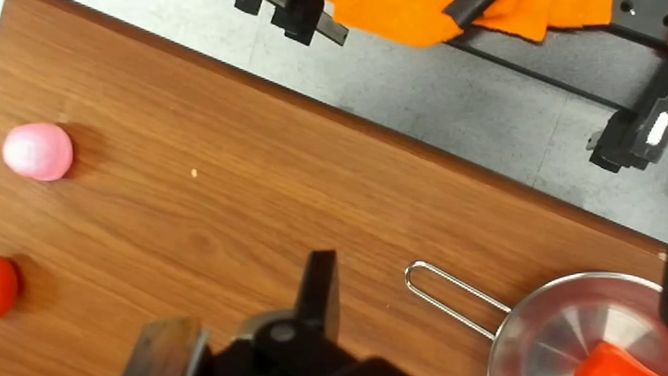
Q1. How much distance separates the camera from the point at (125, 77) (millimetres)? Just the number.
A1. 454

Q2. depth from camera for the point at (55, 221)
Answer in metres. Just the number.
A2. 0.485

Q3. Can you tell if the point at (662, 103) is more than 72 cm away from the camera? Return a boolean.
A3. False

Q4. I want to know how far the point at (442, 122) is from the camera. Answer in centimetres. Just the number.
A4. 116.9

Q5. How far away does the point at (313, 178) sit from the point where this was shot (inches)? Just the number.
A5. 16.3

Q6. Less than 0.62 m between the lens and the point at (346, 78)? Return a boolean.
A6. False

